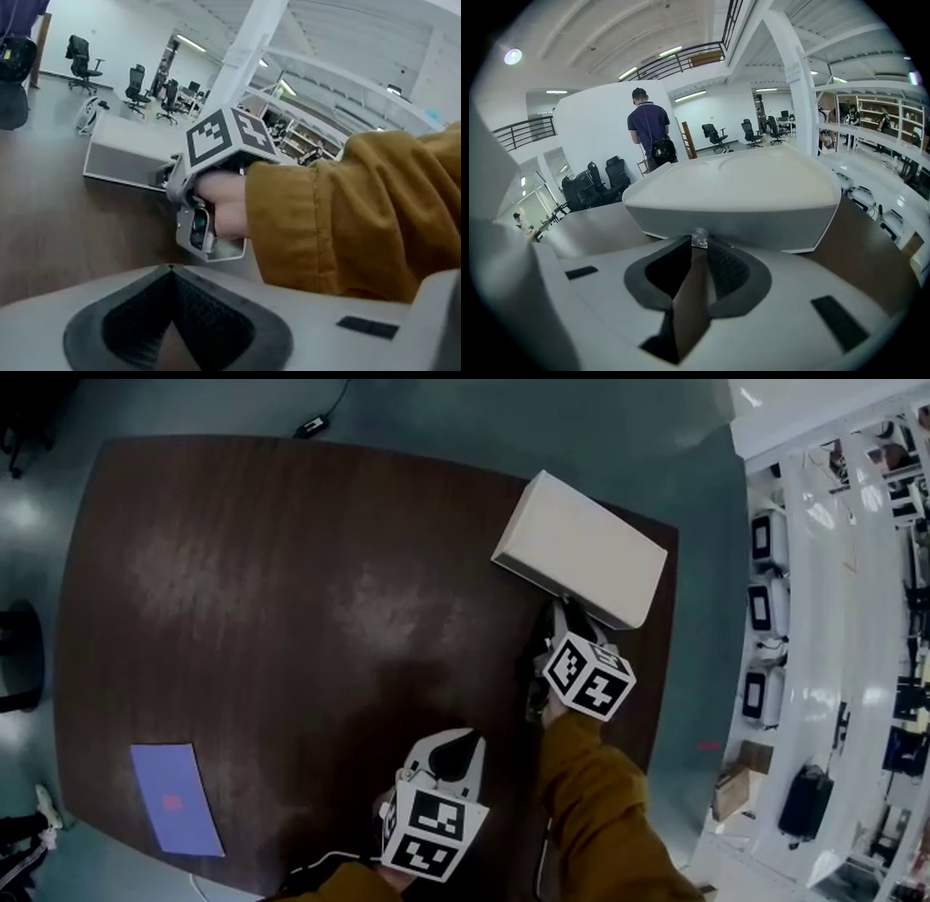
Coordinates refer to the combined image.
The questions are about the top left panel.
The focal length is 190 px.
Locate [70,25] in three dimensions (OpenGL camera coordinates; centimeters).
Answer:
(-299.5, 338.7, -213.8)

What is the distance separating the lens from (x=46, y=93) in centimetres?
184.6

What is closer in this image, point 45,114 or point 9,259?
point 9,259

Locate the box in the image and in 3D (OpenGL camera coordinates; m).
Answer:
(128, 159), at (-0.171, 0.043, -0.284)

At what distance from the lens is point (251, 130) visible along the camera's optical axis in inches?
8.25

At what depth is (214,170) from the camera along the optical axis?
207 millimetres

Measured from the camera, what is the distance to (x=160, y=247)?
24.8 centimetres

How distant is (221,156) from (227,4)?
4134mm

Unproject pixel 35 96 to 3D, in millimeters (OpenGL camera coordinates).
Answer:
(-2718, 1312, -1576)

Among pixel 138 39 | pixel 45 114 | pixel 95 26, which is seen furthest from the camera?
pixel 138 39

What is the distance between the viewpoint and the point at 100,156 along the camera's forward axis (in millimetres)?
254

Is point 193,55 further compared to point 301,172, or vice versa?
point 193,55

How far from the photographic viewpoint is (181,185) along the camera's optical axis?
20.4 centimetres

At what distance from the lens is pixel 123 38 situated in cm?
316.4

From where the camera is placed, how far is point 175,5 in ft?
10.720

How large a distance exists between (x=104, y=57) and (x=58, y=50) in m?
1.096

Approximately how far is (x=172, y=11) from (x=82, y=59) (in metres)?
2.759

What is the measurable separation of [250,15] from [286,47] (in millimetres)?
2367
